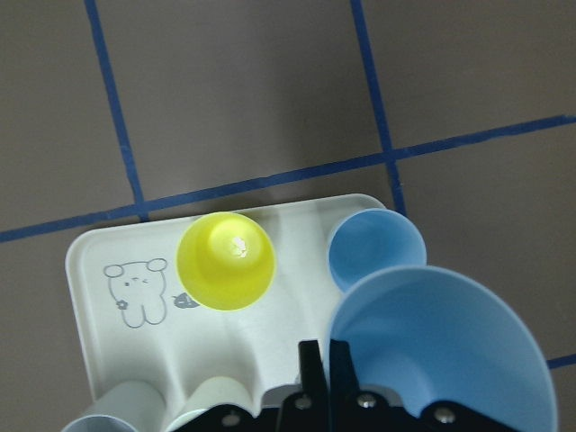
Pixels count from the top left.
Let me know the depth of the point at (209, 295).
around 12.9 inches
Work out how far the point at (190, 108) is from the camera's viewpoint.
around 15.3 inches
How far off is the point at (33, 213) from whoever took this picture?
around 15.4 inches
